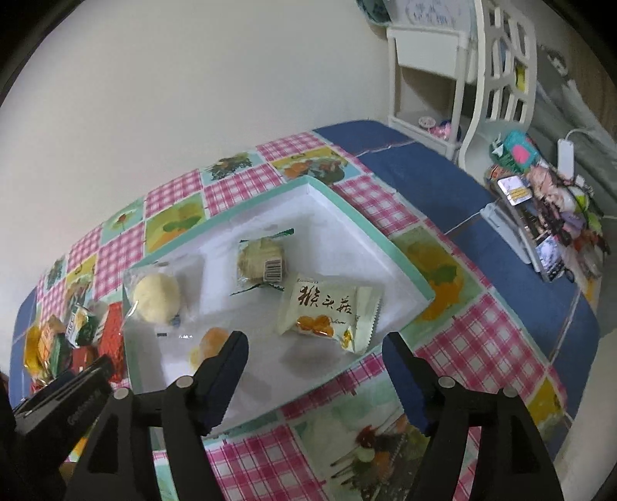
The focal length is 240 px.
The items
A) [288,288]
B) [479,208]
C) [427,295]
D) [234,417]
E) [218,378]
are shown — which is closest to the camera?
[218,378]

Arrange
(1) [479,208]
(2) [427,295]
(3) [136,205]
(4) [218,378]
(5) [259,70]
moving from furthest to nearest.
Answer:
(3) [136,205], (5) [259,70], (1) [479,208], (2) [427,295], (4) [218,378]

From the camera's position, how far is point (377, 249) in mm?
245

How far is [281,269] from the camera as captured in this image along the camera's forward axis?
230mm

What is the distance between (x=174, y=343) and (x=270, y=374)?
11.3 cm

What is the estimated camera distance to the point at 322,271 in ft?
0.812

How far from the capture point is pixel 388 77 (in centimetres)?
43.5

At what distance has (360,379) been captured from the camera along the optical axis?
184 mm

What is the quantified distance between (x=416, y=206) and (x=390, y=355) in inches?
10.34

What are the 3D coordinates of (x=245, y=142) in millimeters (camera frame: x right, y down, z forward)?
(-139, -263, 423)

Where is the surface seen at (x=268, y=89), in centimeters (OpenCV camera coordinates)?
(-8.7, -36.1, 36.5)

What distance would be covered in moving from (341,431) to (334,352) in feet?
0.231

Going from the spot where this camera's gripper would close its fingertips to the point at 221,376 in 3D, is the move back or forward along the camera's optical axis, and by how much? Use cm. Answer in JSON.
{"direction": "back", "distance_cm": 5.2}

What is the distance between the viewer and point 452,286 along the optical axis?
0.223 m

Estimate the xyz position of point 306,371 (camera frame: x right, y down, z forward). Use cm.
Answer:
(-0.5, 8.7, 19.1)

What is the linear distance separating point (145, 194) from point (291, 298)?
0.411 metres

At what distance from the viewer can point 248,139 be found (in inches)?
16.62

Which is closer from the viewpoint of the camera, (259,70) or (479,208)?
(479,208)

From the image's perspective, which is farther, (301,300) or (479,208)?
(479,208)

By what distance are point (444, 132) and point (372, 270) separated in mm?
548

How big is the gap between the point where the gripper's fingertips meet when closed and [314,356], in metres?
0.079

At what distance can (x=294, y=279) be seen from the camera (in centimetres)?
22.9

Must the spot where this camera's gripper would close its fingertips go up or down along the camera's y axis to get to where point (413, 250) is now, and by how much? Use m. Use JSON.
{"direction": "up", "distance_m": 0.060}

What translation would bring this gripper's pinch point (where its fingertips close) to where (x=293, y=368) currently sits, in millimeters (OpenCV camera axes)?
(-17, 48, 64)

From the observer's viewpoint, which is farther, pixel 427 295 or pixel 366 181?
pixel 366 181

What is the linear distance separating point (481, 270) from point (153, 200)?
0.539 meters

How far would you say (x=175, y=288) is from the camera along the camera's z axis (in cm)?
22.5
